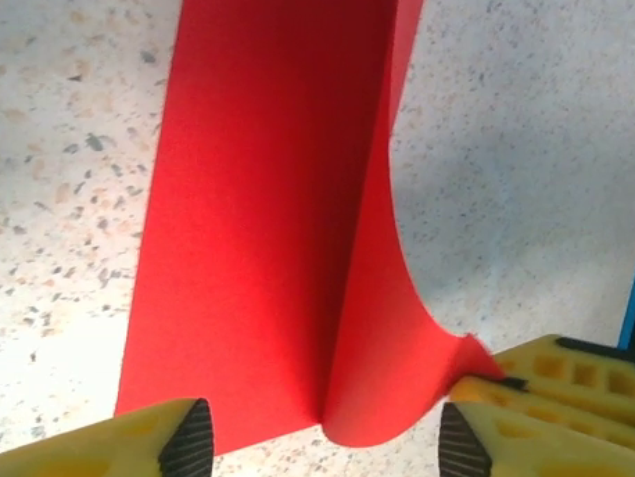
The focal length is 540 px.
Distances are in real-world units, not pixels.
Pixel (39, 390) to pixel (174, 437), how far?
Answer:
8.8 cm.
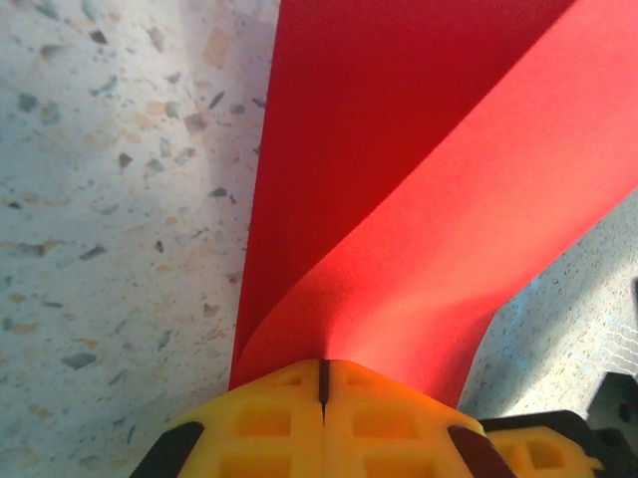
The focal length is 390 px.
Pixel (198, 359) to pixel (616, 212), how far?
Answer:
21.9 cm.
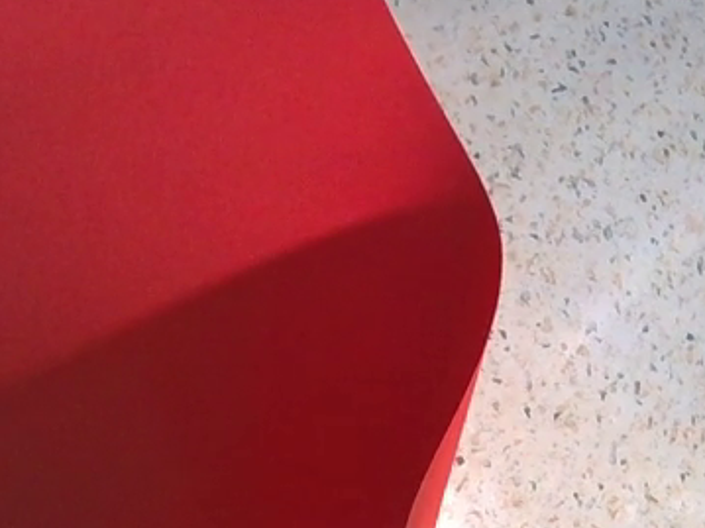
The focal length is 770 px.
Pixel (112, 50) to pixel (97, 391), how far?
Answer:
5.6 cm.
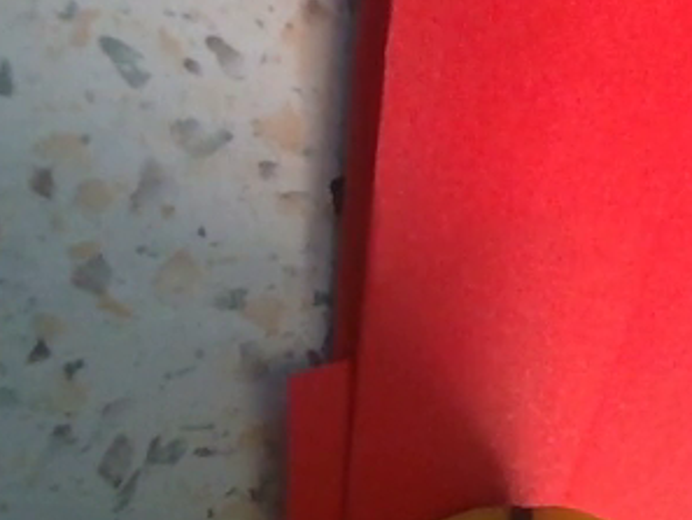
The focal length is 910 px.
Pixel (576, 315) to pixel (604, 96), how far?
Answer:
2.2 cm.
